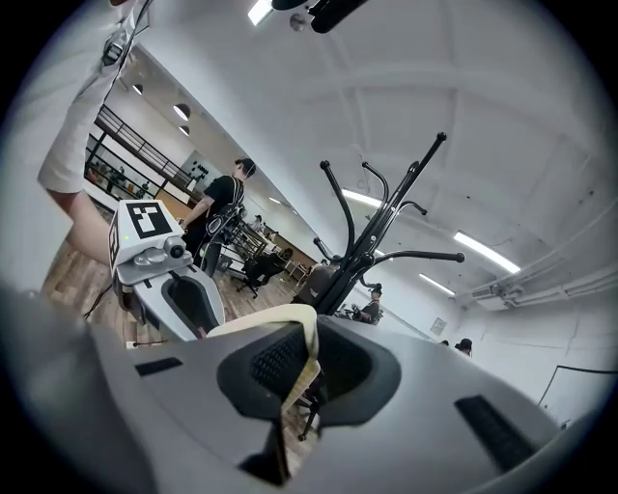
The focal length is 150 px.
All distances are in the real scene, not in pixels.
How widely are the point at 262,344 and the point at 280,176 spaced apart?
3513mm

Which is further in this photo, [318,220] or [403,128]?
[318,220]

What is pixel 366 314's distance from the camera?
2.576 meters

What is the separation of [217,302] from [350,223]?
0.298 meters

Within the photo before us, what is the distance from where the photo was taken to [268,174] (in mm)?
2854

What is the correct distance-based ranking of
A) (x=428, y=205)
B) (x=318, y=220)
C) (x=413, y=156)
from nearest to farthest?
(x=413, y=156), (x=428, y=205), (x=318, y=220)

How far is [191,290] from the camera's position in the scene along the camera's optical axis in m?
0.154

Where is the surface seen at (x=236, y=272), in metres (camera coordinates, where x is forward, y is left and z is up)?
(2.963, 1.694, -0.572)

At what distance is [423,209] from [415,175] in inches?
7.42

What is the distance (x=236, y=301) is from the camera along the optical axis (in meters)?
2.194

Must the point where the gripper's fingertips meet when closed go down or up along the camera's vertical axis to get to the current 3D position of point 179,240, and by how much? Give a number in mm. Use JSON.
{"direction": "up", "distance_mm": 61}

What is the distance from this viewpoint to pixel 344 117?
2.061 metres

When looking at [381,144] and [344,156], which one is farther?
[344,156]

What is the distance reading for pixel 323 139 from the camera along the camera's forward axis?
279.1 cm

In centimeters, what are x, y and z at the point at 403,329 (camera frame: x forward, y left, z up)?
(431.5, -318.9, -295.6)

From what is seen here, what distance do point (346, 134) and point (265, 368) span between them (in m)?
3.274

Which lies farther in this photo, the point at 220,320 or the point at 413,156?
the point at 413,156

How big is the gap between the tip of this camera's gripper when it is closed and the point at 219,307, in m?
0.129

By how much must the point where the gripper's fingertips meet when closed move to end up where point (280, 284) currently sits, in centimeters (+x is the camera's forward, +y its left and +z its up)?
(483.6, 113.9, -126.1)

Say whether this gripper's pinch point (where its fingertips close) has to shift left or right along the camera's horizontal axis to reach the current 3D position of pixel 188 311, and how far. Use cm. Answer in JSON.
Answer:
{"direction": "left", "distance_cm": 15.5}

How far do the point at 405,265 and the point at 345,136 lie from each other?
15.496 feet

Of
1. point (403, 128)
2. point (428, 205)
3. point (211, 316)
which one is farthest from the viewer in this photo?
point (428, 205)

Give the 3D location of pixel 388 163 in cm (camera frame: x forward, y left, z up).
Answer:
(243.7, -146.1, 161.6)

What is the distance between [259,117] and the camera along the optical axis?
215.3 centimetres

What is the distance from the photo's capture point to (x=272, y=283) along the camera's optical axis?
446.6 cm

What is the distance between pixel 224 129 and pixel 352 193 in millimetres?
2592

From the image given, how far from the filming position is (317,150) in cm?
310.1
